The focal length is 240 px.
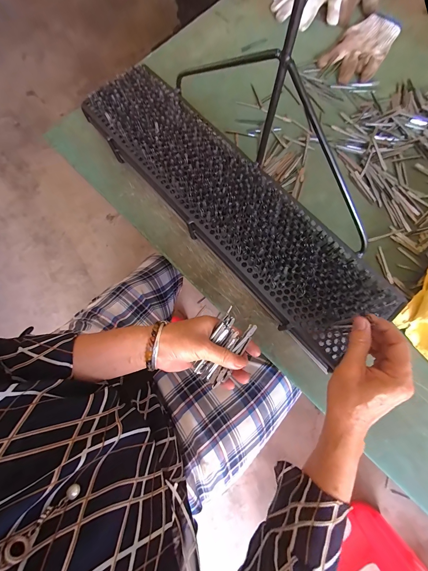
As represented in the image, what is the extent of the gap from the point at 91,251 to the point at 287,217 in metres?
1.012

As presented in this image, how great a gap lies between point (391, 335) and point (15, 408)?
0.377 metres

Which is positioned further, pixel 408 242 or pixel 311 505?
pixel 408 242

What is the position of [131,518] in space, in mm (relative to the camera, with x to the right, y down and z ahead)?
(-76, 214, 223)

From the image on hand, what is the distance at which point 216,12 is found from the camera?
55.3 centimetres

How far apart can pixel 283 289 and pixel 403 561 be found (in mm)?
933

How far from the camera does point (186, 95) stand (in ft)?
1.630

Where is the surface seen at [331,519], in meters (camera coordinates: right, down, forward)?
(0.113, 0.225, 0.234)

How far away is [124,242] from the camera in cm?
111.2

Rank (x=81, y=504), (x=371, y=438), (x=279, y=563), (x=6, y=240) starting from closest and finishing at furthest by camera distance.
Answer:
1. (x=81, y=504)
2. (x=279, y=563)
3. (x=371, y=438)
4. (x=6, y=240)

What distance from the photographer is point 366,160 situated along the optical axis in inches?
18.27

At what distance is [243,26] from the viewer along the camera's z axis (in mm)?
581

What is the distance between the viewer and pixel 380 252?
0.427 metres

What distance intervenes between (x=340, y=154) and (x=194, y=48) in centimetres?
44.3

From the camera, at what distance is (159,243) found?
1.451 ft

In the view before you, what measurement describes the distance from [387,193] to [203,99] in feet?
1.346

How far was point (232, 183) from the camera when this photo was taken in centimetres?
37.4

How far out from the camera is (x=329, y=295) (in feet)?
1.114

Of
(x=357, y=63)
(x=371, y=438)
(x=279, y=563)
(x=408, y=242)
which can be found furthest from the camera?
(x=357, y=63)

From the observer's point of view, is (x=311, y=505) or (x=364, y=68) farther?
(x=364, y=68)

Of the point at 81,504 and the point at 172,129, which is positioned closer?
the point at 81,504

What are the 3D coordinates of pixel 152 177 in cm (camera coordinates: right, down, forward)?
(-10.1, -17.7, 40.0)

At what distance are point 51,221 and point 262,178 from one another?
1.190m
